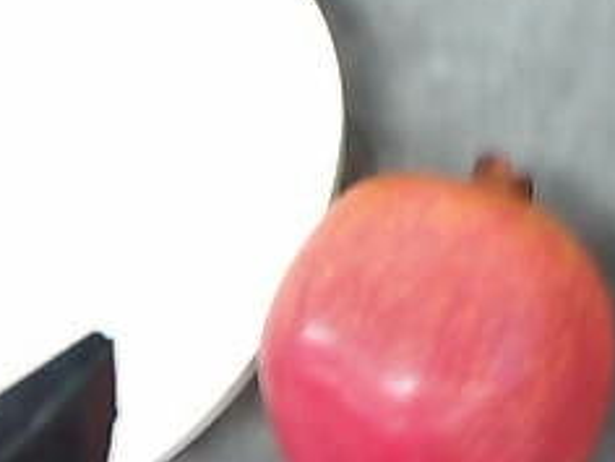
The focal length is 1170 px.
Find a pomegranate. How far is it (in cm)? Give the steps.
Position in the image: (439, 343)
Endpoints: (261, 387), (613, 327)
Apparent size = √((613 - 261)² + (387 - 327)²) = 357 px
Actual size ≈ 7.5 cm
Distance from the camera = focal length · actual size / apparent size = 1170 · 7.5 / 357 = 24.6 cm
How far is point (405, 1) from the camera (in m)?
0.366
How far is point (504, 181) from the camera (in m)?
0.274
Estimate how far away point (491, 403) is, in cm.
22.7
